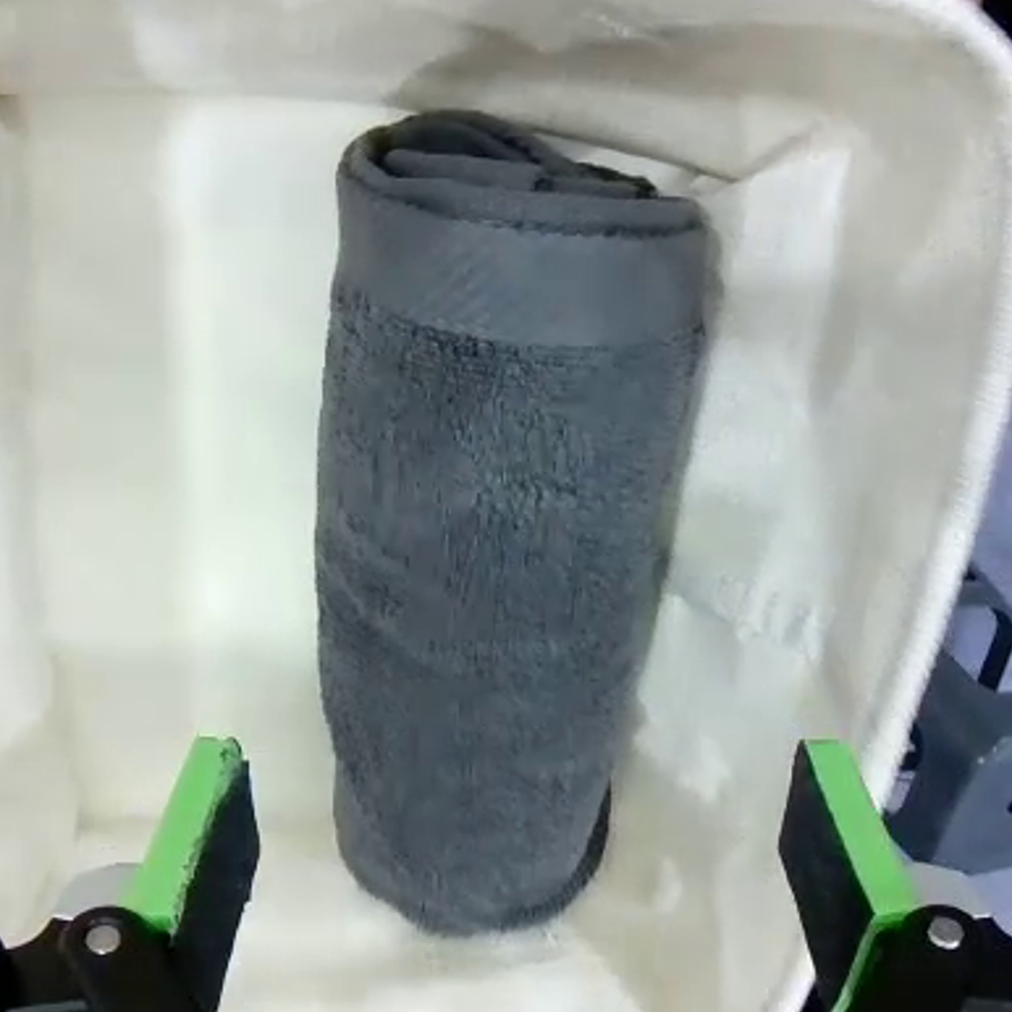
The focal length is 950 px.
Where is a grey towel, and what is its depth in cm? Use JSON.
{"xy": [496, 517], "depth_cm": 19.1}
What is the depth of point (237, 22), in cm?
16.3
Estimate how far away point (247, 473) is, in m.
0.254
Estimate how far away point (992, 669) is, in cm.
137.8
